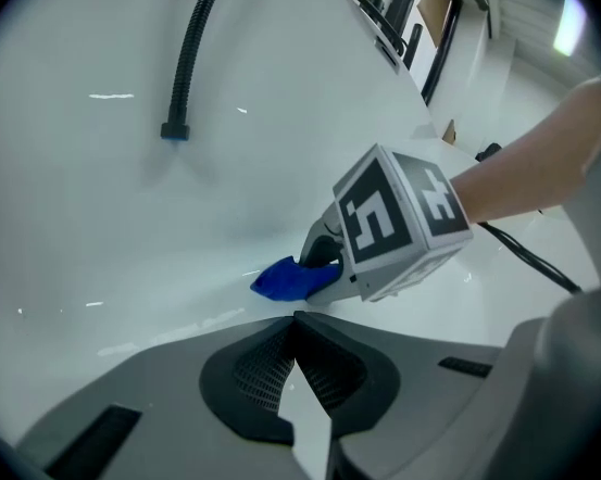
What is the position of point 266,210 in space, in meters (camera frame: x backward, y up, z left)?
(-0.205, 0.038, 0.043)

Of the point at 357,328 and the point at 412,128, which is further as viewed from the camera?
the point at 412,128

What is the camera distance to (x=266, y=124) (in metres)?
0.152

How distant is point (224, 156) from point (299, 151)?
0.095m

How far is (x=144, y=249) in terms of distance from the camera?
0.127 m

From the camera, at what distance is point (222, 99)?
0.371ft

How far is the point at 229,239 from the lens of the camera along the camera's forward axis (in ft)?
0.621

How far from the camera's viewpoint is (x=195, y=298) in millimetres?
165

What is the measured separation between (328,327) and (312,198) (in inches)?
7.78

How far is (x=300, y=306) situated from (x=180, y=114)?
10.03 inches

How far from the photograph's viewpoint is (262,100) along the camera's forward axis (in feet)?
0.444

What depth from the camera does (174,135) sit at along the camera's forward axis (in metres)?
0.092

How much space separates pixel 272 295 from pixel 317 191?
166 mm

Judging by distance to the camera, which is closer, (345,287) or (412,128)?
(345,287)

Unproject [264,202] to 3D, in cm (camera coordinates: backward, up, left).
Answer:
(-19.9, 4.7, 4.5)

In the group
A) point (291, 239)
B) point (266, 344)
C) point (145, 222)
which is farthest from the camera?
point (291, 239)

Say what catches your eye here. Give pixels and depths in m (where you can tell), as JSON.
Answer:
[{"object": "black shower hose", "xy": [189, 53]}, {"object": "cloth", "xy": [291, 280], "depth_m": 0.192}]

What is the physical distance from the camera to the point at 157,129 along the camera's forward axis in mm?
93
